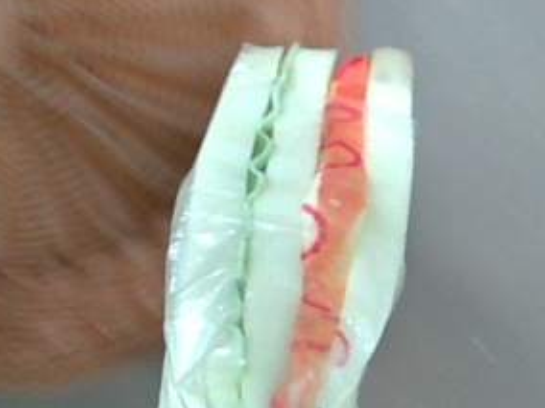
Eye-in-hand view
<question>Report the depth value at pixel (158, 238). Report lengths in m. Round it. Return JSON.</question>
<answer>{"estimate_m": 0.32}</answer>
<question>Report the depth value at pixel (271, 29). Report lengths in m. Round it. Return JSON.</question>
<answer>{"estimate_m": 0.29}</answer>
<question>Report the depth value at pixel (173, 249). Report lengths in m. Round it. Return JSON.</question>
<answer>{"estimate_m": 0.16}</answer>
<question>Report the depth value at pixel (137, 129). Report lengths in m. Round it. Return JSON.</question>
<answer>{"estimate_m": 0.32}</answer>
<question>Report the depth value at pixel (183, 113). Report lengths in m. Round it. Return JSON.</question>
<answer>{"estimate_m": 0.32}</answer>
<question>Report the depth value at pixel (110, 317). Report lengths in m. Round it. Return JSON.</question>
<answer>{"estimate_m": 0.31}</answer>
